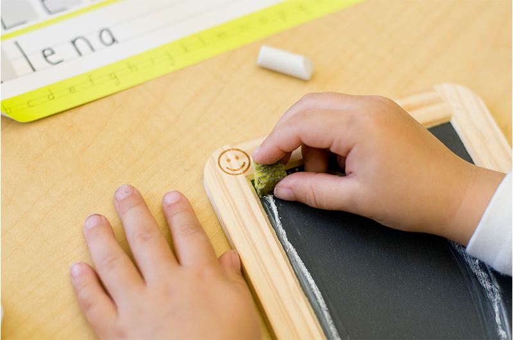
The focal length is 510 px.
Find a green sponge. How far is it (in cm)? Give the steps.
Pixel: (268, 177)
Opposite edges: (256, 193), (281, 161)
Apparent span = √((281 - 256)² + (193 - 161)²) = 41 px
True span ≈ 1.8 cm
Depth = focal length × true span / apparent span = 510 × 1.8 / 41 = 22.4 cm
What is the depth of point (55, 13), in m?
0.277
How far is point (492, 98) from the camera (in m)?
0.276
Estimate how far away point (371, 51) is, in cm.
28.5
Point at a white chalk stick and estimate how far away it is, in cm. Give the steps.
Pixel: (285, 62)
Opposite edges: (258, 54), (312, 71)
Apparent span = √((312 - 258)² + (71 - 54)²) = 57 px
True span ≈ 3.0 cm
Depth = focal length × true span / apparent span = 510 × 3.0 / 57 = 26.8 cm
